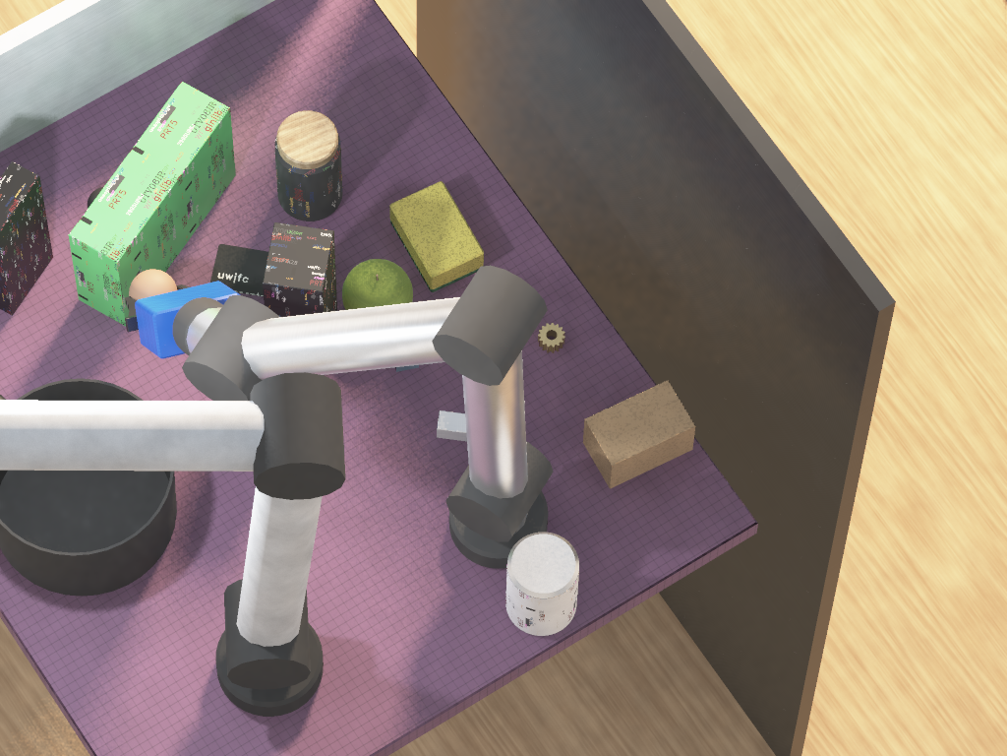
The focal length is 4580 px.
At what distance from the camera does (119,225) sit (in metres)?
4.79

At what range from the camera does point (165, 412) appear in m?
4.22

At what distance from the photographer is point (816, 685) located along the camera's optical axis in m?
5.69

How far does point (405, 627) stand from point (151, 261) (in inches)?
19.03

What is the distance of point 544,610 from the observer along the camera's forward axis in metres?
4.70

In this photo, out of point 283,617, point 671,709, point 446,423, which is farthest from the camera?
point 671,709

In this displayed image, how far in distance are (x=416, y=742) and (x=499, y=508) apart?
1.02 m

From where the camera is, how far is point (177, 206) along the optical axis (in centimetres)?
486.1

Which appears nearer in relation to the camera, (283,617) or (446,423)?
(283,617)

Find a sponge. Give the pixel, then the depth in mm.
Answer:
(437, 236), 4920 mm

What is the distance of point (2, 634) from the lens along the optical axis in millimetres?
5704

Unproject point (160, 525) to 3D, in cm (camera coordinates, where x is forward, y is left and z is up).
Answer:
(473.0, 35.4, -15.2)

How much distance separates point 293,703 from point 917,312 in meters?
1.48

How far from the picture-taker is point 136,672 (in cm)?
474.3

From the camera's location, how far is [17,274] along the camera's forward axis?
4.86m

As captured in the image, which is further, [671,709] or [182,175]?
[671,709]

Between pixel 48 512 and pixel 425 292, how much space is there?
473 millimetres

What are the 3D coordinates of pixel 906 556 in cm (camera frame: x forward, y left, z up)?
(576.7, -50.7, -22.5)

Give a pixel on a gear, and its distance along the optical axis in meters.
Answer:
(551,333), 4.909 meters
